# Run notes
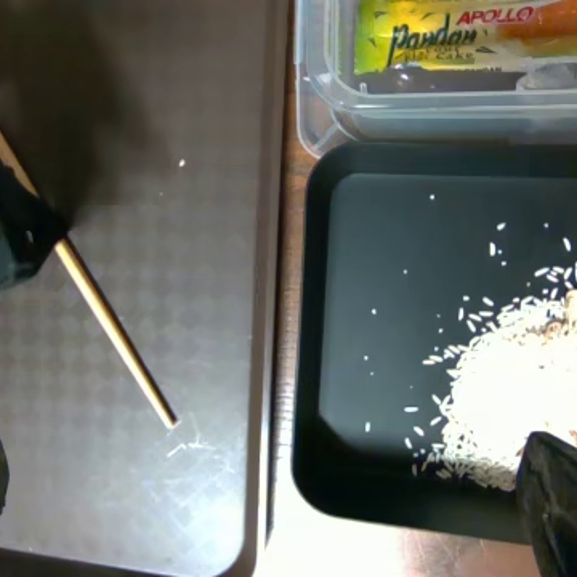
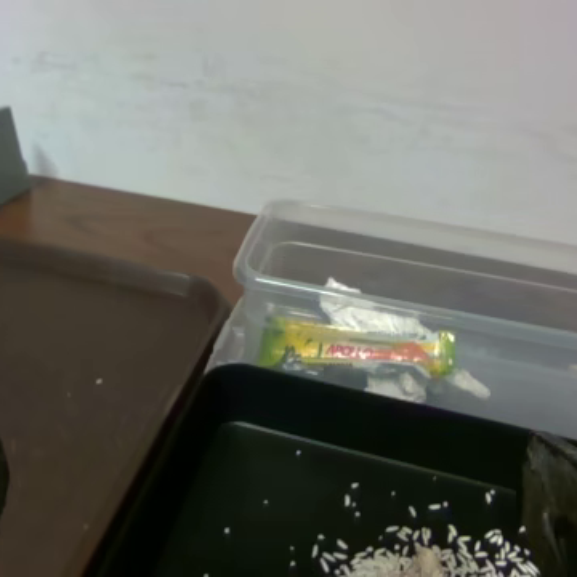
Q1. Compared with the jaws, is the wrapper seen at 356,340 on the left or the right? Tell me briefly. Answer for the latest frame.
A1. For the wrapper seen at 356,340, it's right.

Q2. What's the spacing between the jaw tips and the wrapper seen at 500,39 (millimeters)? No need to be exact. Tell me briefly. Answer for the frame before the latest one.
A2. That's about 240 millimetres.

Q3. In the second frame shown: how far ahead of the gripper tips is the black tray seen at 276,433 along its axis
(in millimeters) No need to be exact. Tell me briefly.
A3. Roughly 186 millimetres.

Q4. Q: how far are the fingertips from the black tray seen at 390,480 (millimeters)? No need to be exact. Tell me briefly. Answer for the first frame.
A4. About 223 millimetres.

